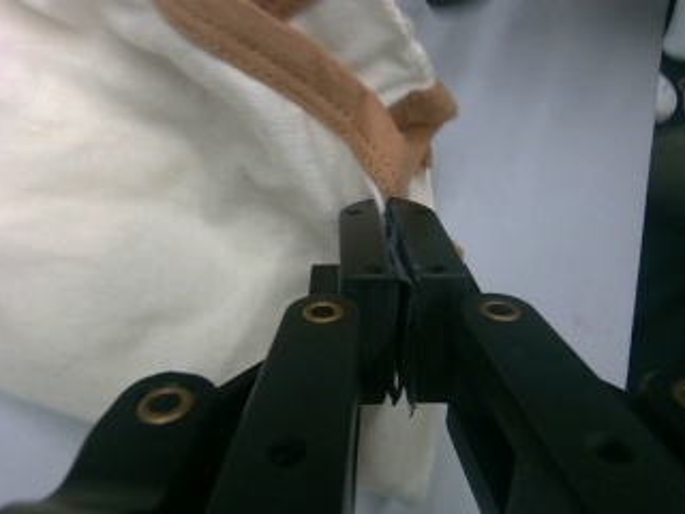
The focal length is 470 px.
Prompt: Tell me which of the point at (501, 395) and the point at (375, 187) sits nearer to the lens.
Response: The point at (501, 395).

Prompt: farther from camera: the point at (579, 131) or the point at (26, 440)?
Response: The point at (579, 131).

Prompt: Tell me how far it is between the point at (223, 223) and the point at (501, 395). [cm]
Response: Roughly 8.4 centimetres.

